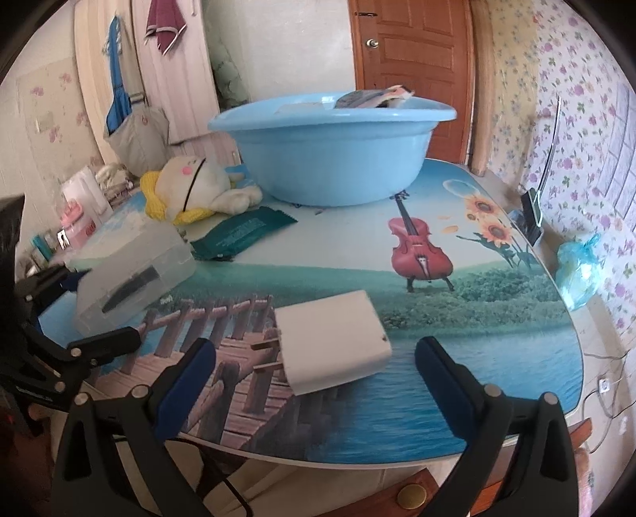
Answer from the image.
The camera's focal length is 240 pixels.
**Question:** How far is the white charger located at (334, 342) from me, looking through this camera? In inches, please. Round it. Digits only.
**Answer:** 4

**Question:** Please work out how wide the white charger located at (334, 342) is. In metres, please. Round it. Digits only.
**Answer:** 0.04

